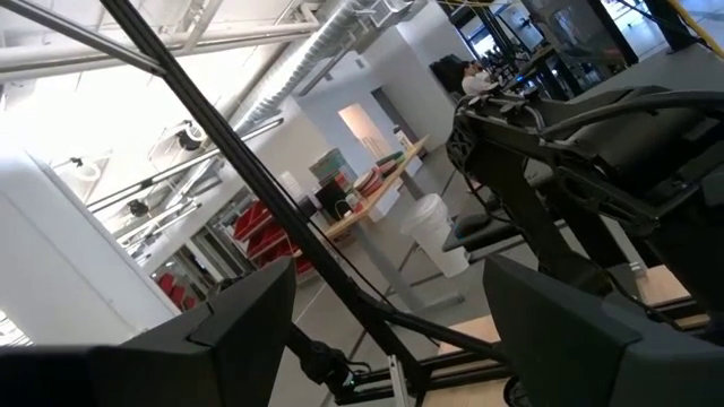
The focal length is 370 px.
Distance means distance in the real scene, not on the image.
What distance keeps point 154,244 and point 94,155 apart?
1440 mm

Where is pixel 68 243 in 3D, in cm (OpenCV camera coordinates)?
(-177.9, 22.9, 220.6)

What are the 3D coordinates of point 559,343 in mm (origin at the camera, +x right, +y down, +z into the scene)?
(40, 28, 73)

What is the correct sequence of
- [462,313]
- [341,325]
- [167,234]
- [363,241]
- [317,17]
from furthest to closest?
1. [167,234]
2. [317,17]
3. [341,325]
4. [363,241]
5. [462,313]

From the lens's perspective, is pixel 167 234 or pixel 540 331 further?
pixel 167 234

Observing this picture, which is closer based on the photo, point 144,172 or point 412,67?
point 144,172

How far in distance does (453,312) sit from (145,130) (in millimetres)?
3863

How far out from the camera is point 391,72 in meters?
5.164

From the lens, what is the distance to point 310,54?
472.6 cm

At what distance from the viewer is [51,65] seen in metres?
2.248

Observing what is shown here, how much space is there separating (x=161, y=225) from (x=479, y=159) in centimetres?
523.1

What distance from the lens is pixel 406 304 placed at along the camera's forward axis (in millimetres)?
3066

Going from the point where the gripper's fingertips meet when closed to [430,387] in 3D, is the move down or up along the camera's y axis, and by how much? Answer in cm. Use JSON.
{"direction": "down", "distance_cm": 36.7}

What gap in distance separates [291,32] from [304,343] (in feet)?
13.469

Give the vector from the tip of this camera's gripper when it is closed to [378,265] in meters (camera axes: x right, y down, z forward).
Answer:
(0.137, 0.452, 2.804)

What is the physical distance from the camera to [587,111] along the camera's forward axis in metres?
0.255

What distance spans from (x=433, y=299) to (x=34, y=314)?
2573 mm

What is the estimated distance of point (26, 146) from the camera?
7.768ft

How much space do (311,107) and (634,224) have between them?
4.929 metres

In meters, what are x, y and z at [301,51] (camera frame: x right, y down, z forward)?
(-0.746, -1.977, 4.648)

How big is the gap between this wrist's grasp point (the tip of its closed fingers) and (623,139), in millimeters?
187

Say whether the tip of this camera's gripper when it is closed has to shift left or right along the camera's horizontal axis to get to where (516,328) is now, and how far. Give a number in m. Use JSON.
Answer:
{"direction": "right", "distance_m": 0.028}

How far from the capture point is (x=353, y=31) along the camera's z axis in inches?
196.24

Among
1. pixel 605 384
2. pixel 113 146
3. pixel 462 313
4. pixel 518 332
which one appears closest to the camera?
pixel 605 384

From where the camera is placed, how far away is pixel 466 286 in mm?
2820

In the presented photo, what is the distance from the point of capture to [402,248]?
13.767 ft
